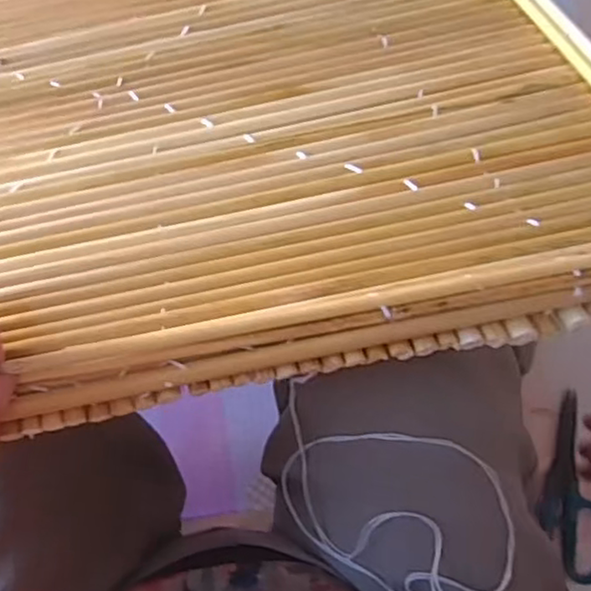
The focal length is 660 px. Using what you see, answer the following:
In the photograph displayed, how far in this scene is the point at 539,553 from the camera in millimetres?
381

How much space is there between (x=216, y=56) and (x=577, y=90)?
17.5cm

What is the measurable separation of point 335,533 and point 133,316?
18.8cm

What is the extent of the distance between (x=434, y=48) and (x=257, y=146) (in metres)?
0.113

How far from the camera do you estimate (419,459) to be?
0.328 metres

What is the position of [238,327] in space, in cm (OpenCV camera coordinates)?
(-2.4, 1.2, 24.8)

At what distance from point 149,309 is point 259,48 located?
0.173 metres

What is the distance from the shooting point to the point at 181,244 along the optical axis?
0.281 m

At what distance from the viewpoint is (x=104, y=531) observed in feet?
1.204

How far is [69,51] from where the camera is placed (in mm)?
357

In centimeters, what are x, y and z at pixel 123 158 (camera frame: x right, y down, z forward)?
(-8.6, -6.6, 31.1)

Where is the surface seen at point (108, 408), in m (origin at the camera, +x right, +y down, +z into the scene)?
(-0.074, 0.044, 0.244)

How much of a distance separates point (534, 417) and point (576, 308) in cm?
47.7

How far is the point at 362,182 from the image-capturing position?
305 millimetres

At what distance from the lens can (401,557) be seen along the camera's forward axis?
352 millimetres

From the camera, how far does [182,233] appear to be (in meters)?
0.285

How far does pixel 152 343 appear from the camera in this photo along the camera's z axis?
0.243m

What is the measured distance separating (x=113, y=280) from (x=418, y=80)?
18.5cm
